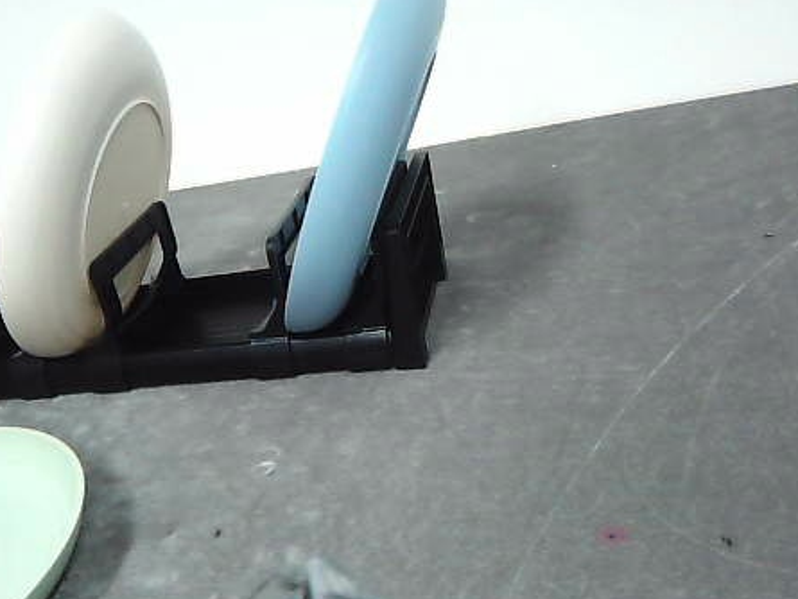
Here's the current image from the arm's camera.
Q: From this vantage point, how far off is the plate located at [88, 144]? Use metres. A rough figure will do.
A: 0.39 metres
